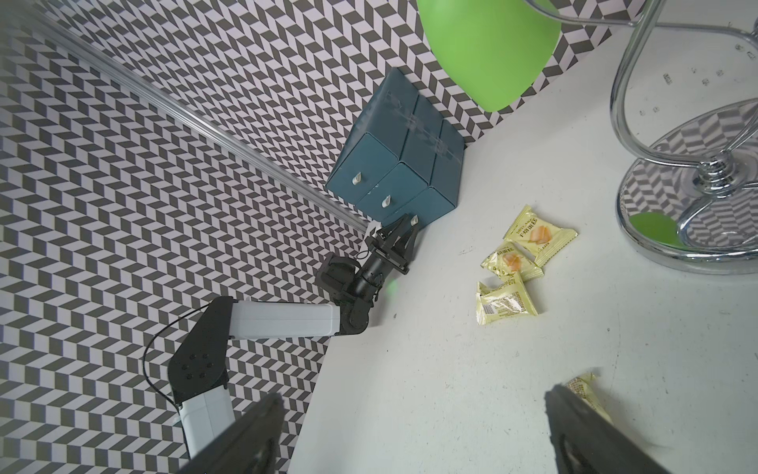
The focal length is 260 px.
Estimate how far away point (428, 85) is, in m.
0.562
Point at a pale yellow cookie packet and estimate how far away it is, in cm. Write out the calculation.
Pixel: (506, 301)
Endpoints: (476, 302), (527, 293)
Apparent size = sqrt((527 - 476)^2 + (302 - 293)^2) = 52 px
Real size: about 6.4 cm
Depth = focal length * real size / apparent size = 260 * 6.4 / 52 = 32.0 cm
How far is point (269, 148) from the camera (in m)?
0.817
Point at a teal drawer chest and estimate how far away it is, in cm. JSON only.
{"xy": [396, 173], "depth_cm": 49.8}
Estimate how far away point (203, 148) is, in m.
0.801
